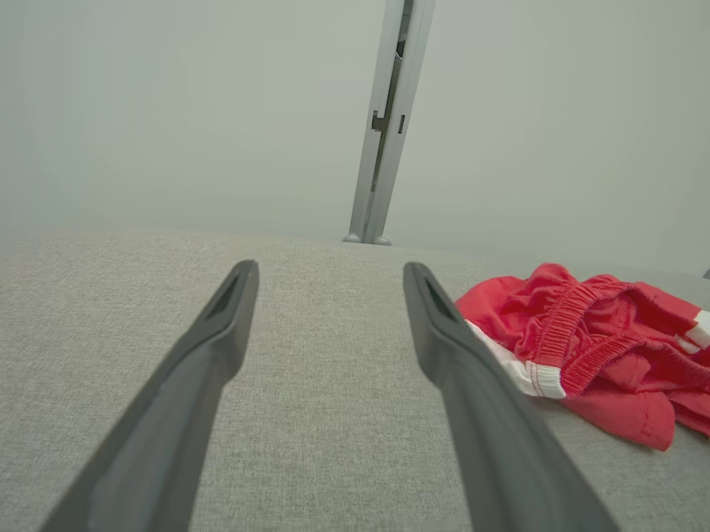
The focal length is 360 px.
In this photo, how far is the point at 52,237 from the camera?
0.377 meters

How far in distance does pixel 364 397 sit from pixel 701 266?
1.201 meters

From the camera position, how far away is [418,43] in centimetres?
63.8

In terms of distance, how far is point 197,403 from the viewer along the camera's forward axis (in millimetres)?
67

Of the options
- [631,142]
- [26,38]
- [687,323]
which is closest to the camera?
[687,323]

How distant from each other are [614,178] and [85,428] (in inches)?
40.17

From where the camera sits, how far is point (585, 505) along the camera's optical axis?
5.4 centimetres

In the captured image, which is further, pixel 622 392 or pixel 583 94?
pixel 583 94

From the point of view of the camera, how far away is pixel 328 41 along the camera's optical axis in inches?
24.25

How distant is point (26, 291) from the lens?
0.288m

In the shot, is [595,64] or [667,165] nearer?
[595,64]

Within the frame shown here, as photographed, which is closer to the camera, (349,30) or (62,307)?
(62,307)

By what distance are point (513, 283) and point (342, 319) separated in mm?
139

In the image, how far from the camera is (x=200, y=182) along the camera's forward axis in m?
0.703

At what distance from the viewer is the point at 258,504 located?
7.28 inches

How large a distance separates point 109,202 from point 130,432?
0.809 meters

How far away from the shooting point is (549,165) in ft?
2.623

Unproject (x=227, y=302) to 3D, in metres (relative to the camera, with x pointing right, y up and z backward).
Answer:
(-0.032, -0.009, -0.088)

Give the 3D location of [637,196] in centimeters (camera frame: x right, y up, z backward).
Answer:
(65.0, 16.0, -87.5)

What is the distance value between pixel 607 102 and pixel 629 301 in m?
0.644

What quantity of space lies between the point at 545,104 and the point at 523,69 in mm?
87

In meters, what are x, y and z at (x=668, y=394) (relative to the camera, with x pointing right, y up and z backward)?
(0.229, -0.094, -0.281)

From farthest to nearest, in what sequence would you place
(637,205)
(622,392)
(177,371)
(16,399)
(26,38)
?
1. (637,205)
2. (26,38)
3. (622,392)
4. (16,399)
5. (177,371)
